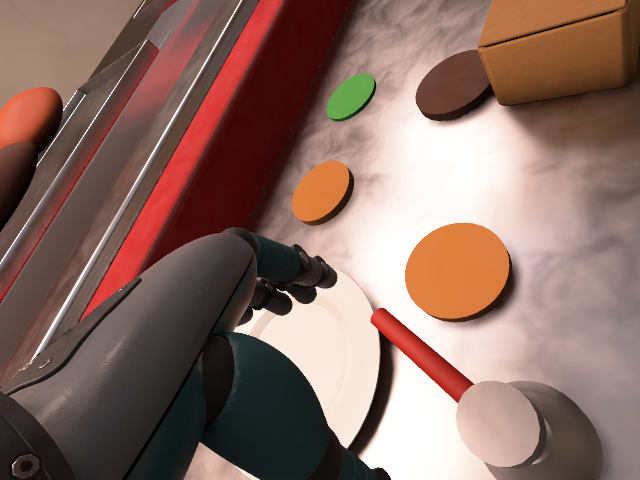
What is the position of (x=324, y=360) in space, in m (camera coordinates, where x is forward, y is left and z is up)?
(0.445, -0.005, -0.142)

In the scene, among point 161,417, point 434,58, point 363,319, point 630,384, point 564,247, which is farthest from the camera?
point 434,58

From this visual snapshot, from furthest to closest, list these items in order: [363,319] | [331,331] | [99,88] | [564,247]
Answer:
[99,88]
[331,331]
[363,319]
[564,247]

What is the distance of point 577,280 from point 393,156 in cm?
28.7

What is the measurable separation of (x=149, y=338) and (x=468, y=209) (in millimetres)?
405

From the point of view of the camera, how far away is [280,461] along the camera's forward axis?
0.099 metres

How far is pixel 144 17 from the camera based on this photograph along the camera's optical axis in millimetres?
1154

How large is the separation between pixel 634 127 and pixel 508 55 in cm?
13.8

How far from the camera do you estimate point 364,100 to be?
63.3 cm

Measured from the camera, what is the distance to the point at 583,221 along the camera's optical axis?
34.9cm

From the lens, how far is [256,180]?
0.778 meters

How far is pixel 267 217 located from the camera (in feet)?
2.164

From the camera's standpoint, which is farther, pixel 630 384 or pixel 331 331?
pixel 331 331

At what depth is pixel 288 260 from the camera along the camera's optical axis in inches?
6.61

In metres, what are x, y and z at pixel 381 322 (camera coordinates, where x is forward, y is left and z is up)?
(0.286, -0.047, -0.063)

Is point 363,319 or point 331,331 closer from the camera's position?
point 363,319

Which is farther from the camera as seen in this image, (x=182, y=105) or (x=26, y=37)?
(x=26, y=37)

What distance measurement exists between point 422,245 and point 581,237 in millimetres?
148

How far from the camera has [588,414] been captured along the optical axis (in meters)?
0.285

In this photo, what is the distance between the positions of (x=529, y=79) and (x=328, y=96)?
389mm

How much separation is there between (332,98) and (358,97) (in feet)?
0.221

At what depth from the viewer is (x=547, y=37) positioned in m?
0.363

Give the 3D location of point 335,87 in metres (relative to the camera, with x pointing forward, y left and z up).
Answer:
(0.721, -0.030, 0.292)
